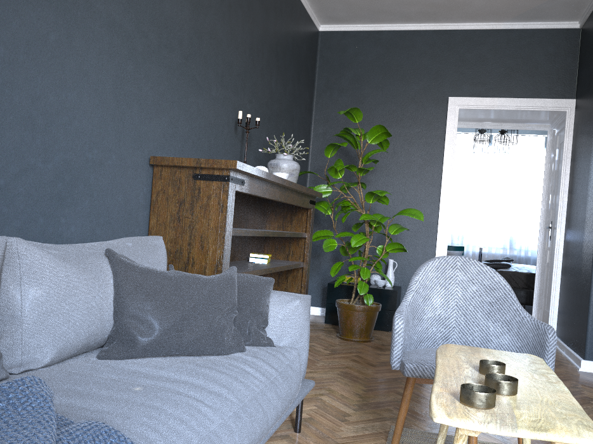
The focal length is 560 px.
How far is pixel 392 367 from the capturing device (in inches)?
86.0

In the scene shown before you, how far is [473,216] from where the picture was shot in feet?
32.2

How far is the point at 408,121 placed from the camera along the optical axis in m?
5.64

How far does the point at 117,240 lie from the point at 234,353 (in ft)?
2.17

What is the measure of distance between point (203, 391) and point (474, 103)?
465 centimetres

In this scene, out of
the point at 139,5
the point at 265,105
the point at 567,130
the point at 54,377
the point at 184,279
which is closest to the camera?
the point at 54,377

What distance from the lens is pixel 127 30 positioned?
2510 mm

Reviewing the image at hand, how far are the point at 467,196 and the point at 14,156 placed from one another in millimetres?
8824

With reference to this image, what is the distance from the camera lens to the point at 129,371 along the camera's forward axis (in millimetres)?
1648

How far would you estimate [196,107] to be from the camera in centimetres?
323

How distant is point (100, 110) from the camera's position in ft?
7.74

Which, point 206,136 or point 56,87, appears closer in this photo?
point 56,87

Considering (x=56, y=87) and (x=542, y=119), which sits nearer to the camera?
(x=56, y=87)

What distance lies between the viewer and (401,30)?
5.69 metres

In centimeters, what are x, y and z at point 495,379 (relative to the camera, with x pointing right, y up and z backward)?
(46, -36, -130)

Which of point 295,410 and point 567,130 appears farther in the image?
point 567,130

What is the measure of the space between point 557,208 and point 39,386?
568 centimetres

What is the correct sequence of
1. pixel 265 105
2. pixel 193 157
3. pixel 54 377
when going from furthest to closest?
pixel 265 105
pixel 193 157
pixel 54 377

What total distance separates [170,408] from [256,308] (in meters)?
0.80

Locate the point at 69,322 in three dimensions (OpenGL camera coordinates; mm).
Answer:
(-664, -295, -1639)

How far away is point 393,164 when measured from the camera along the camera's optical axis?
566 cm

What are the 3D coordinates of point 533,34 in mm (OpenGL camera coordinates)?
(2248, 1779, -5369)

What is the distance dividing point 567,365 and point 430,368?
8.99 feet
